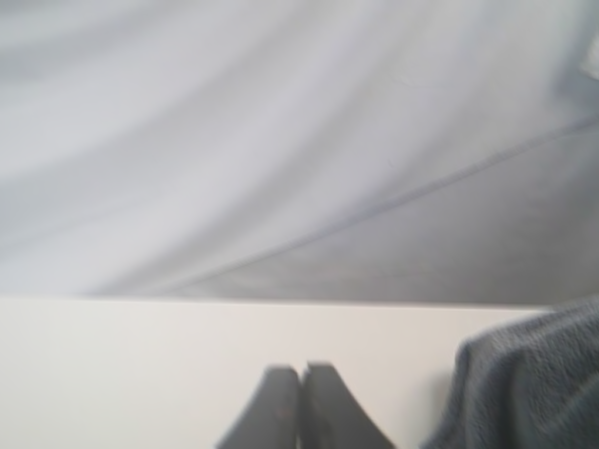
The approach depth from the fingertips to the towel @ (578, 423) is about 83 millimeters.
